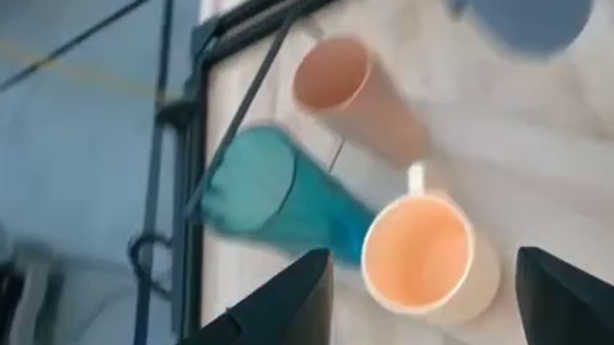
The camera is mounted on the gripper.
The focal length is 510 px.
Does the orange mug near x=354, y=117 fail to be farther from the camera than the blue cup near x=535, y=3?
No.
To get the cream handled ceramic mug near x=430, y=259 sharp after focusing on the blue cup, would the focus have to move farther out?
Yes.
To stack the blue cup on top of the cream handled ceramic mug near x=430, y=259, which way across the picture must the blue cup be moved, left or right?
Left.
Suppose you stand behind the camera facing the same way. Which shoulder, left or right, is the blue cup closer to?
Right.
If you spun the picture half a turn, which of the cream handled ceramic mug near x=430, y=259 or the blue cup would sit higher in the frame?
The cream handled ceramic mug.
